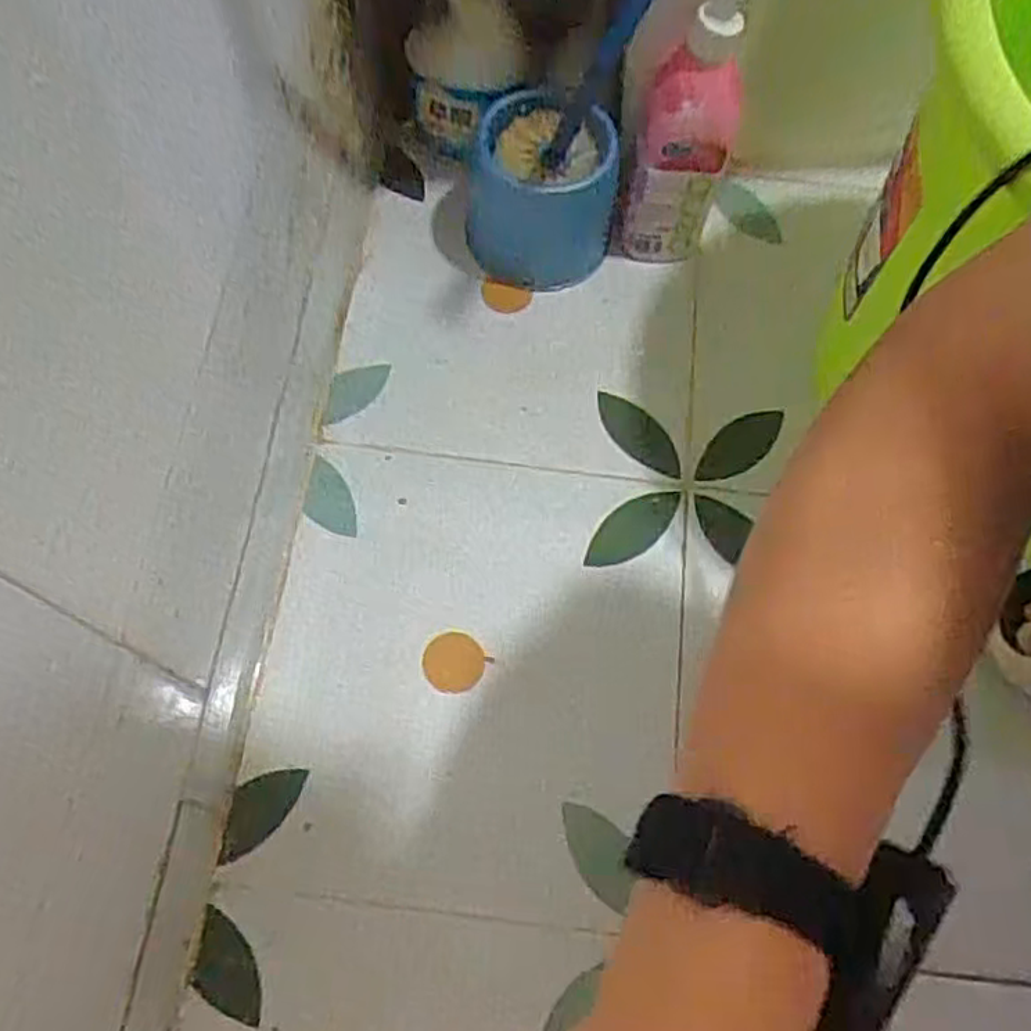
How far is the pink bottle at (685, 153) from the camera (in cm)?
65.0
